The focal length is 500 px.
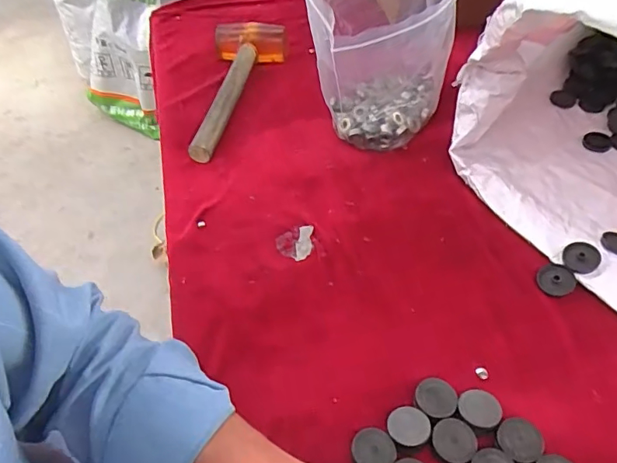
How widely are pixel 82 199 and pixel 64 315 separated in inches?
60.23

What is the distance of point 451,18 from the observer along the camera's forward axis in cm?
52.0

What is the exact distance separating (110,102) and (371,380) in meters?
1.810

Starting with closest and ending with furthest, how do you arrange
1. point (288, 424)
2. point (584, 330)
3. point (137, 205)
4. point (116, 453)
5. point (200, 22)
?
1. point (116, 453)
2. point (288, 424)
3. point (584, 330)
4. point (200, 22)
5. point (137, 205)

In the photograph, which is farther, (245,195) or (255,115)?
(255,115)

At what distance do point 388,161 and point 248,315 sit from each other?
0.906ft

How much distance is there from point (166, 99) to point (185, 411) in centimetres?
52.0

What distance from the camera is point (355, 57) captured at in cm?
50.5

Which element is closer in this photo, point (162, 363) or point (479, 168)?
point (162, 363)

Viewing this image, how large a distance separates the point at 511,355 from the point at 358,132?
1.023 ft

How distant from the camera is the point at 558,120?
66.8 centimetres

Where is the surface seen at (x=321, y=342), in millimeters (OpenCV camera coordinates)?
(12, 102, 454)

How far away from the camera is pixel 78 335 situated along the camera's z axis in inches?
13.25

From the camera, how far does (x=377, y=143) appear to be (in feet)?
2.051

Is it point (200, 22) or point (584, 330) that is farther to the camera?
point (200, 22)

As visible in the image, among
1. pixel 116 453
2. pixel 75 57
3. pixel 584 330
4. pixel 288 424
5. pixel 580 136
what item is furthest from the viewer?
pixel 75 57

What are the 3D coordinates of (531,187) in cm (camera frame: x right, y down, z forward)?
(25.6, -5.0, 57.0)

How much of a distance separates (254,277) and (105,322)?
17.6 cm

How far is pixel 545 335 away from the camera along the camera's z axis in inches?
17.73

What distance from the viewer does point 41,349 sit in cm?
31.6

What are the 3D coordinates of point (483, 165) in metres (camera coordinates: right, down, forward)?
(0.207, -0.078, 0.588)

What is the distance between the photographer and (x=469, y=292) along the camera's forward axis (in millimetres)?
471

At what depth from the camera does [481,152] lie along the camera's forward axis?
2.010 ft
